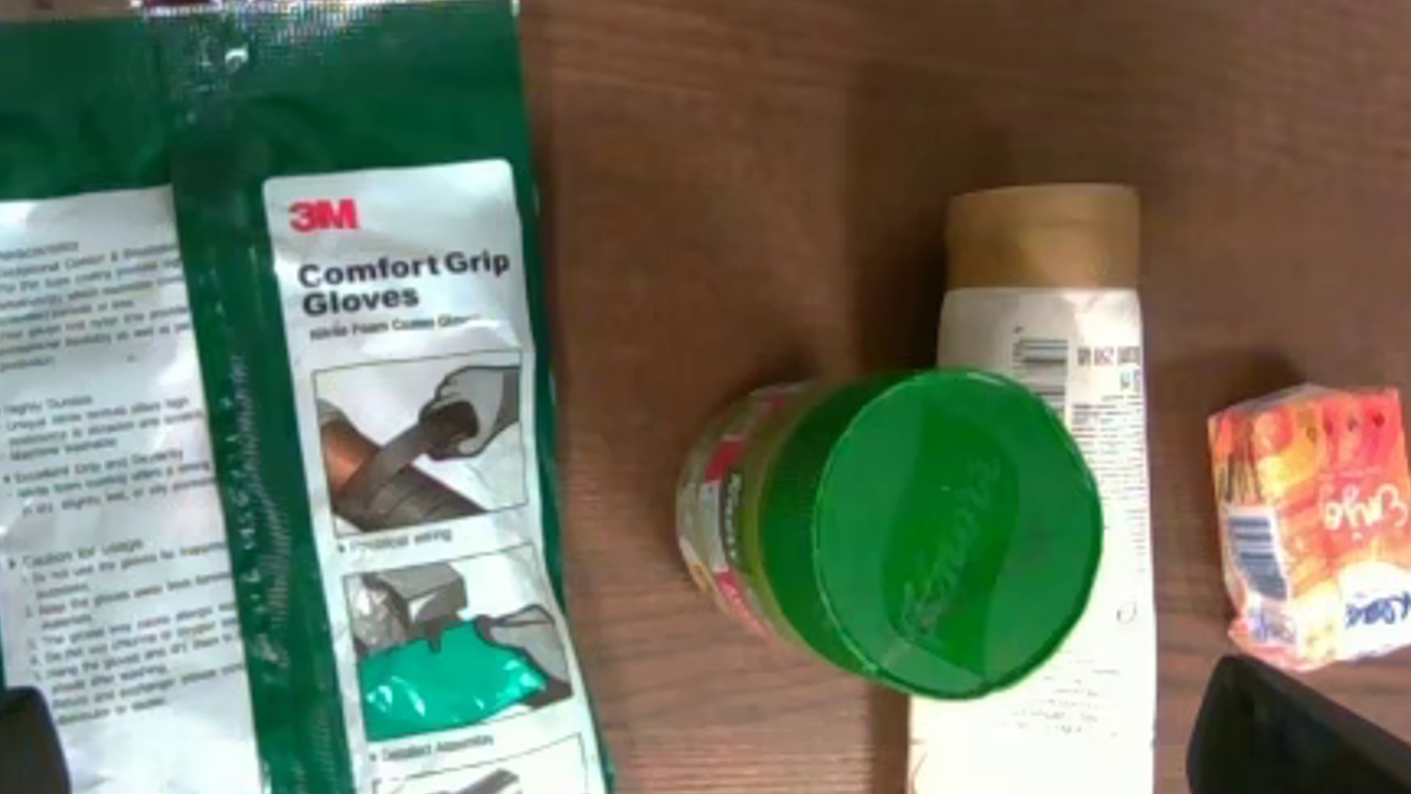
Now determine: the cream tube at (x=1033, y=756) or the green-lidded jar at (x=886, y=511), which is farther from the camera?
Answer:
cream tube
